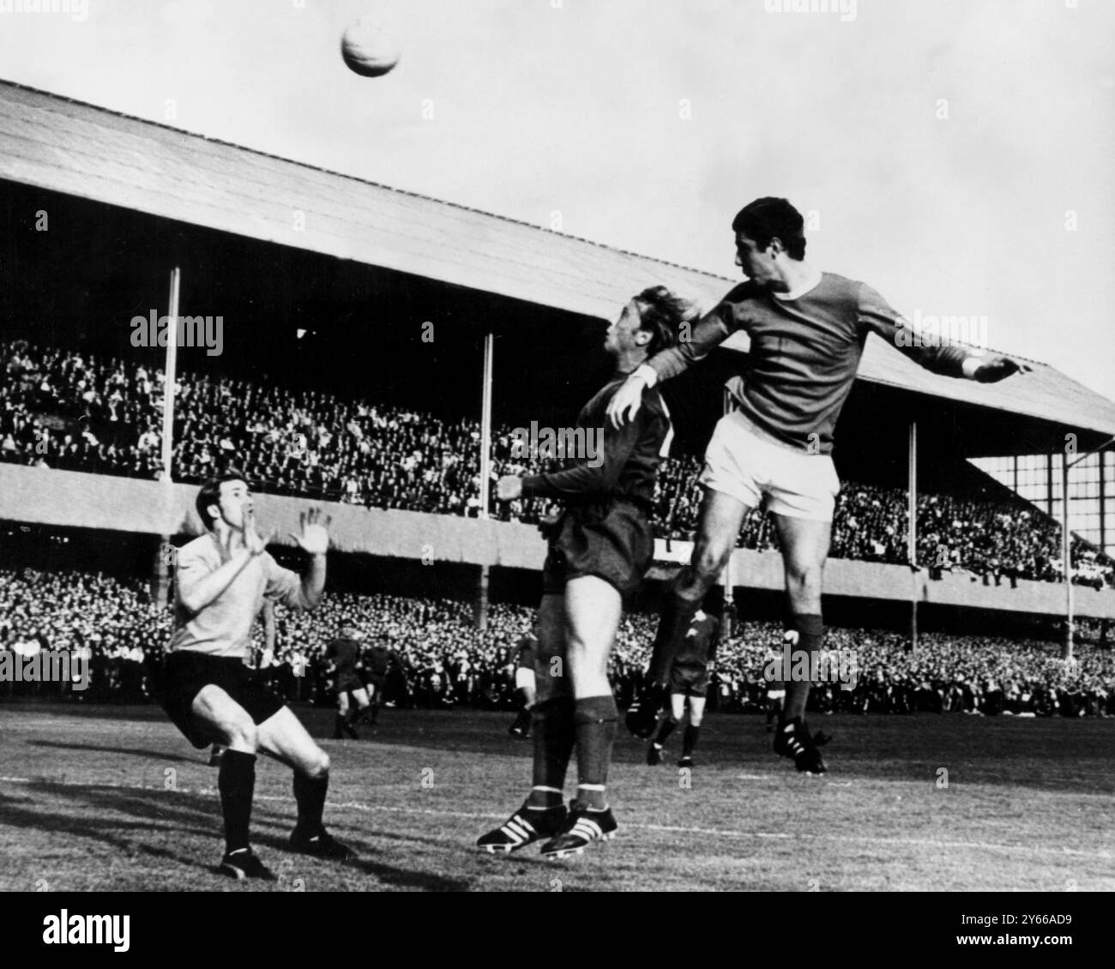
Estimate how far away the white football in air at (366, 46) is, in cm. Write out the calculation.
Edges: (339, 49), (399, 49)
Physical size: about 28.5 cm
Apparent size = 399 - 339 = 60 px
Focal length: about 1480 px
Distance from the camera = focal length * physical size / apparent size = 1480 * 28.5 / 60 = 703.0 cm
